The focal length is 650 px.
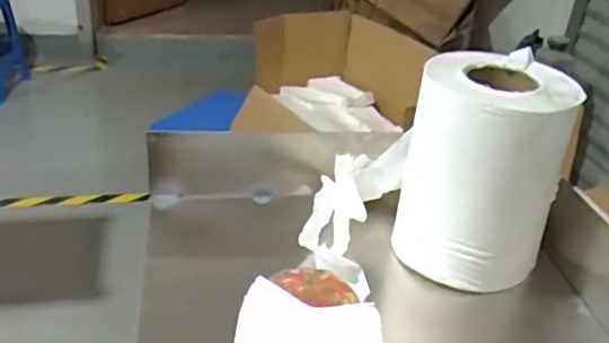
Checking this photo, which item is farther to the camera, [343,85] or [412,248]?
[343,85]

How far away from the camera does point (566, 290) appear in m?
0.781

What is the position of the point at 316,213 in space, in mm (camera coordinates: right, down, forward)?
(15, 53, 809)

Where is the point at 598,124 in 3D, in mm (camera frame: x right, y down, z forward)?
(1063, -169, 2351)

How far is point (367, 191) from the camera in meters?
0.865

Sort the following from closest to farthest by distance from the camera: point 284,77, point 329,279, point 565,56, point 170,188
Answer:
point 329,279, point 170,188, point 565,56, point 284,77

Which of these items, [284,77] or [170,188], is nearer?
[170,188]

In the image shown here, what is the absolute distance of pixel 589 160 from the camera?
2.458m

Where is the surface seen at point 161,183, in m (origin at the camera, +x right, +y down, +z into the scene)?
(-0.196, 0.016, 0.894)

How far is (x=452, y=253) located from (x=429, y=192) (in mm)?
72

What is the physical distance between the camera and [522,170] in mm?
672

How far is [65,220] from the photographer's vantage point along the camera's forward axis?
2.428 meters

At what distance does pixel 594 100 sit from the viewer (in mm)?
2313

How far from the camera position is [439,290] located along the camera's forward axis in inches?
30.30

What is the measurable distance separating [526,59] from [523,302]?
0.296 m

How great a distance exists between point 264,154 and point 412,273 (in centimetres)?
26.3

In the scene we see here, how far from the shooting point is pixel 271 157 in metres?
0.906

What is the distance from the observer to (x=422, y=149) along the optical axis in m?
0.748

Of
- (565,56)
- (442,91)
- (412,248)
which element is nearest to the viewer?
(442,91)

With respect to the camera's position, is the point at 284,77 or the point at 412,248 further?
the point at 284,77

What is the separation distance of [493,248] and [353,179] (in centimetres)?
20.2

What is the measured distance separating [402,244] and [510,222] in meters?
0.139

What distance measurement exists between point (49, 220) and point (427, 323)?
1982 millimetres
